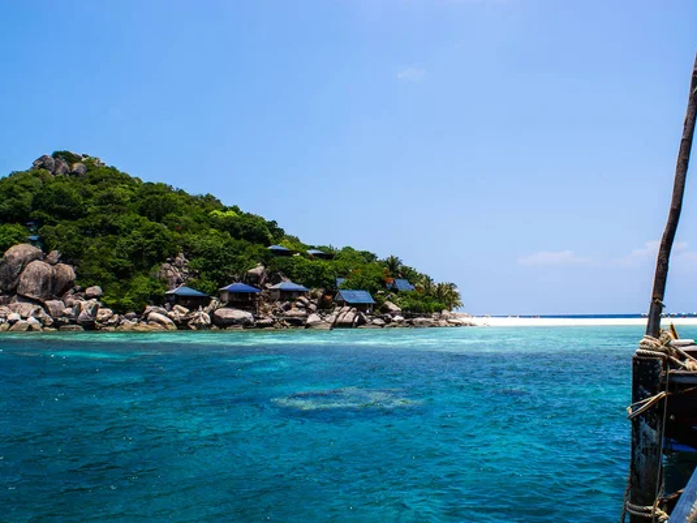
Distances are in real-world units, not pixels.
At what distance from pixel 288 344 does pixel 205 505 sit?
3105 centimetres

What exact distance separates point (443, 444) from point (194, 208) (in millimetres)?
74442

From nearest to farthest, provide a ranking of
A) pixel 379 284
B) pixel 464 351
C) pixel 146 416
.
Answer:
pixel 146 416
pixel 464 351
pixel 379 284

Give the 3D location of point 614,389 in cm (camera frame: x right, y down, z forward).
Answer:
(1075, 517, 1959)

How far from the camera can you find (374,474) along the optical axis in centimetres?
971

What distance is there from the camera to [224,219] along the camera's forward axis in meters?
75.6

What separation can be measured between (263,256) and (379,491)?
62.2 metres

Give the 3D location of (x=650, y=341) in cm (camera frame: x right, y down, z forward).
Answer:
(347, 91, 556)

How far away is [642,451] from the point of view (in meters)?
5.47

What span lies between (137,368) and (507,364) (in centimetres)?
2039

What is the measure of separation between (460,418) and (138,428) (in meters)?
9.09

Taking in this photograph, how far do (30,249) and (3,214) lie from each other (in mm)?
12178

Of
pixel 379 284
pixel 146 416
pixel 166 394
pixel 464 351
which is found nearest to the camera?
pixel 146 416

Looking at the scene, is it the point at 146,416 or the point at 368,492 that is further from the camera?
the point at 146,416

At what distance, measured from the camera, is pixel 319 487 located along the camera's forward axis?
355 inches

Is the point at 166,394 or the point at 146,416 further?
the point at 166,394

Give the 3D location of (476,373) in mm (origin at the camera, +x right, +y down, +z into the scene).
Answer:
(6406, 5627, 24262)

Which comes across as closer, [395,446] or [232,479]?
[232,479]

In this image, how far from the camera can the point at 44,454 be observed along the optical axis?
10.5 meters

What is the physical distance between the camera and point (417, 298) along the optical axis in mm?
77076

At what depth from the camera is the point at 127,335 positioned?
45.3 m

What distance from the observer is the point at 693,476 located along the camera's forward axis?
301 cm

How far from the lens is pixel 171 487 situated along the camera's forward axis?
8.83m
